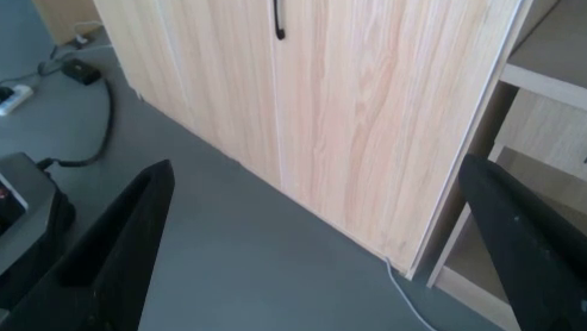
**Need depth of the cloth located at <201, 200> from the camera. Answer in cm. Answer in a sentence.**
No cloth in view, so I can't say.

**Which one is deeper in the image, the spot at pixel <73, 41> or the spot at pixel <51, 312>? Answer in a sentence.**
Comparing the spot at pixel <51, 312> with the spot at pixel <73, 41>, the object at greater depth is the spot at pixel <73, 41>.

